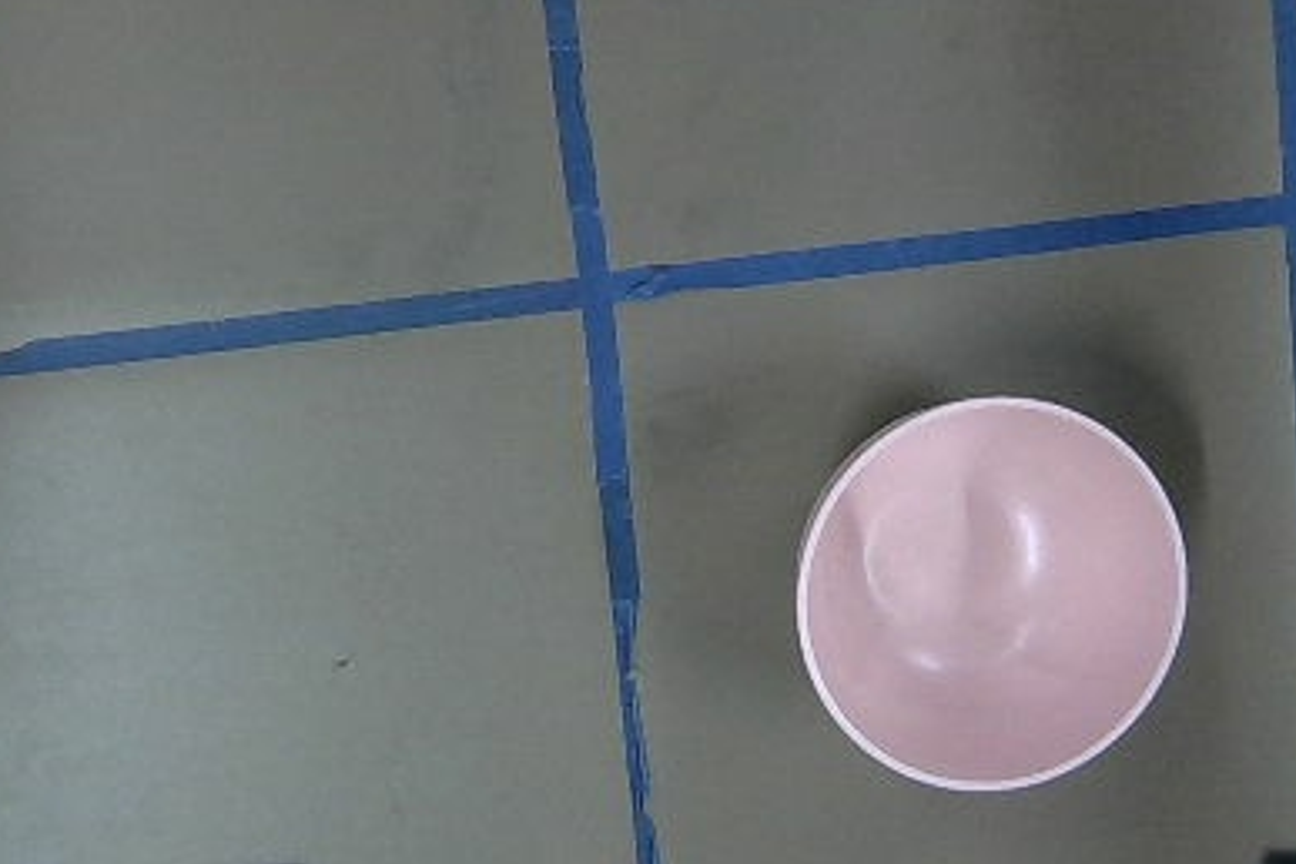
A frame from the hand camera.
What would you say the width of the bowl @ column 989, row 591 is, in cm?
11.8 centimetres.
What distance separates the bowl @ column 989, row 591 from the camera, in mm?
512 millimetres.
